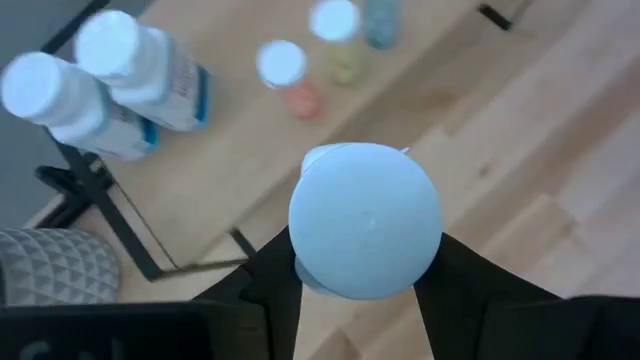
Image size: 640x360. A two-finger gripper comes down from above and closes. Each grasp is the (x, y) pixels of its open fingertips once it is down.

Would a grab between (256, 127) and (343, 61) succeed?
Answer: No

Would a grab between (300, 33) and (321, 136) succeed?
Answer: No

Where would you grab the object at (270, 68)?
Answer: [[264, 94], [324, 77]]

